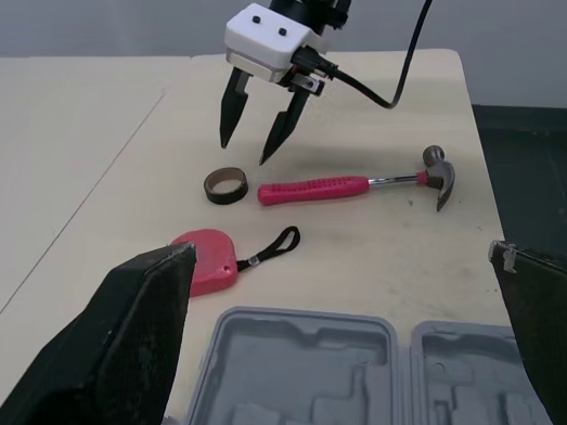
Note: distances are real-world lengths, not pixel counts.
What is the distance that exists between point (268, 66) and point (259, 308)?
0.16m

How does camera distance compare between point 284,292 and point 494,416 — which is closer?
point 494,416

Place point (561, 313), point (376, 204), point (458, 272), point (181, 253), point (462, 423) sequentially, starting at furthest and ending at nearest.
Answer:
point (376, 204), point (458, 272), point (462, 423), point (181, 253), point (561, 313)

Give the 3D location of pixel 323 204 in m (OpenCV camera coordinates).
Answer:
(0.037, -0.007, 0.388)

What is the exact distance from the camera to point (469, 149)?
415 mm

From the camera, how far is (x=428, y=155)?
0.39m

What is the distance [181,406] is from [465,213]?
0.873 ft

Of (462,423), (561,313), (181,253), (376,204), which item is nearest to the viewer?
(561,313)

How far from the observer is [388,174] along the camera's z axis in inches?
15.95

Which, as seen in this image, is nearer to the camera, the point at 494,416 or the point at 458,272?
the point at 494,416

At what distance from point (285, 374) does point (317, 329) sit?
0.116 ft

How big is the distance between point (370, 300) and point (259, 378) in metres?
0.10

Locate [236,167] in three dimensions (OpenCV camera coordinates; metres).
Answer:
(-0.047, -0.046, 0.441)

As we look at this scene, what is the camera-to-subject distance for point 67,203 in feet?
1.43

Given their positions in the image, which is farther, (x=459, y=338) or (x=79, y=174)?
(x=79, y=174)

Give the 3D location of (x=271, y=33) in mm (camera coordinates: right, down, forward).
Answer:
(-7, -119, 283)

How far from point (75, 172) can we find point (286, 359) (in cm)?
32.9

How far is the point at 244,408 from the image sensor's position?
0.25m

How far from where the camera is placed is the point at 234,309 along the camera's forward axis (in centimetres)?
29.3

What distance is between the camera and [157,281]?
0.08m

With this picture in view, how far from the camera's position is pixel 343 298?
0.31 meters

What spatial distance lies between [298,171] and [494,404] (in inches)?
10.40

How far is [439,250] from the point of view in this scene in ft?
1.09
